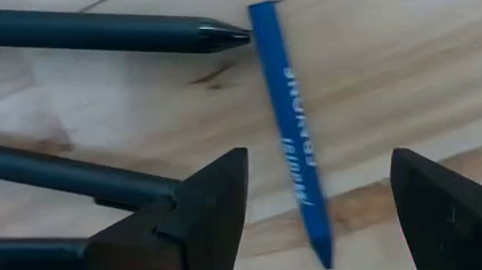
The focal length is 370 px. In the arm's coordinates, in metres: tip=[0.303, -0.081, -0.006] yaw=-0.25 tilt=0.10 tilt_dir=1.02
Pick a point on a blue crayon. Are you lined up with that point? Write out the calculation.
Blue crayon: at (292, 135)
Where the gripper would land: (323, 155)
Error right in the image ≈ -0.010 m
Error up in the image ≈ 0.009 m
Image right, in the arm's axes = (cos(yaw), sin(yaw)) = (cos(-0.25), sin(-0.25)) = (0.969, -0.247)
Image up, in the arm's axes = (-sin(yaw), cos(yaw)) = (0.247, 0.969)
Move = error right × image right + error up × image up = -0.010 × (0.969, -0.247) + 0.009 × (0.247, 0.969) = (-0.007, 0.011) m
Goal = tip + move = (0.303, -0.081) + (-0.007, 0.011) = (0.296, -0.070) m
Length of the move = √((-0.007)² + 0.011²) = 0.013 m
Lined up (within 0.02 m)? 0.013 < 0.02, so yes
